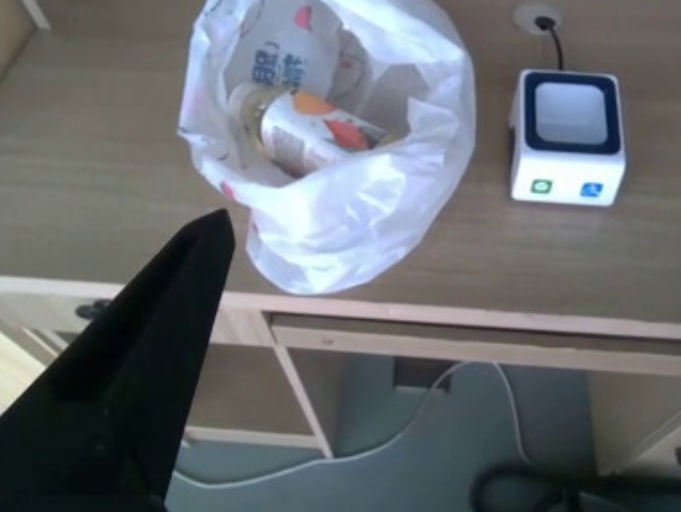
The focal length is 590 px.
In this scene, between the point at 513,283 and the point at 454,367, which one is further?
the point at 454,367

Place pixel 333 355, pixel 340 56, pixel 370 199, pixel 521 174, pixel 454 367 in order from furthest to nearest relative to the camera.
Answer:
pixel 454 367, pixel 333 355, pixel 340 56, pixel 521 174, pixel 370 199

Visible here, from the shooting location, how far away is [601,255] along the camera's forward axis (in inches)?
20.00

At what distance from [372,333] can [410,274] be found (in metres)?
0.11

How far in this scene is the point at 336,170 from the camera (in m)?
0.43

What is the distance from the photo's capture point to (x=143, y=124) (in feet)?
2.08

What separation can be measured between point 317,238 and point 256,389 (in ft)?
2.31

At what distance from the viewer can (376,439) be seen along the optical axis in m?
1.14

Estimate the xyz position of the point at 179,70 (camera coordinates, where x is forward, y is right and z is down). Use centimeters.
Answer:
(67.8, -17.6, -20.3)

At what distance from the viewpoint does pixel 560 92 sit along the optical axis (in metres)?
0.53

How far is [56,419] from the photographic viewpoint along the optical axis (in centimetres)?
8.4

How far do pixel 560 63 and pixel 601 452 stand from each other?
29.30 inches

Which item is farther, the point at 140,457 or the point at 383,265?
the point at 383,265

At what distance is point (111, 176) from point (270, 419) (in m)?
0.60

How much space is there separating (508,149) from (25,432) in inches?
21.94

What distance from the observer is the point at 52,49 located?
70.9cm

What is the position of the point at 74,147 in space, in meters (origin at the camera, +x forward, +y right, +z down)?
(0.621, -0.262, -0.107)

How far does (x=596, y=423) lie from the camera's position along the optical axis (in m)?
1.08

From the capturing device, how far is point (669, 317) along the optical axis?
470mm

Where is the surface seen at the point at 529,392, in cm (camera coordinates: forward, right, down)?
(115.6, 37.4, 27.2)

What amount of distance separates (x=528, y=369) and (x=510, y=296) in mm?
759

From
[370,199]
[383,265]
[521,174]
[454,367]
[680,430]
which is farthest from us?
[454,367]

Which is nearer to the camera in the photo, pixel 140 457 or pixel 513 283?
pixel 140 457
